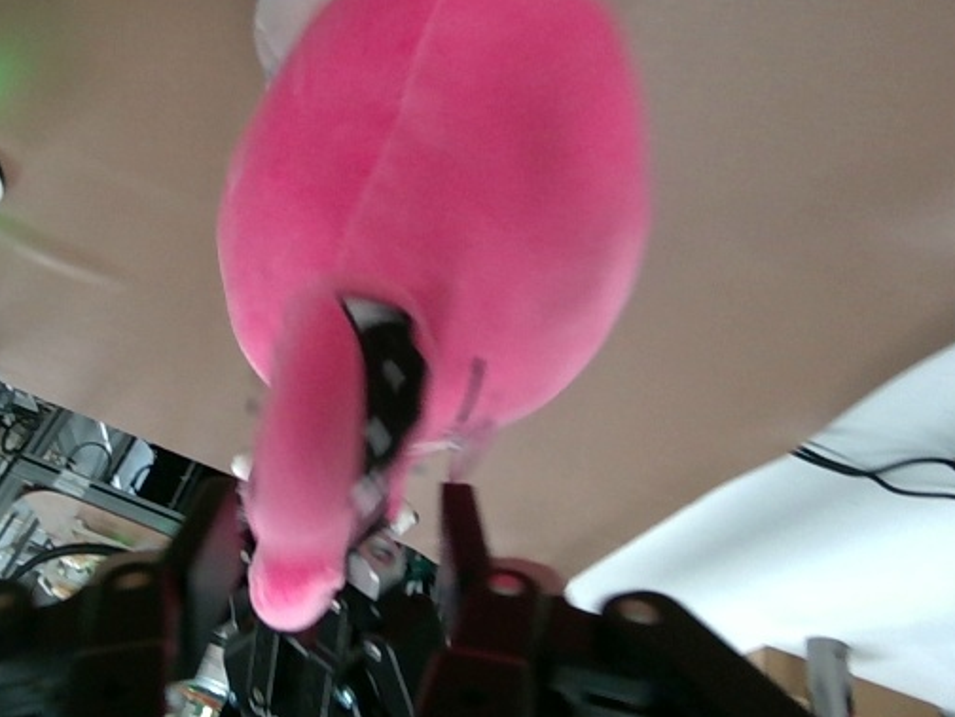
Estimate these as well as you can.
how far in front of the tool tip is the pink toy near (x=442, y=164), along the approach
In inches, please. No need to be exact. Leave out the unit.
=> 3
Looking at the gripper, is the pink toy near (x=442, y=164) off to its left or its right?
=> right
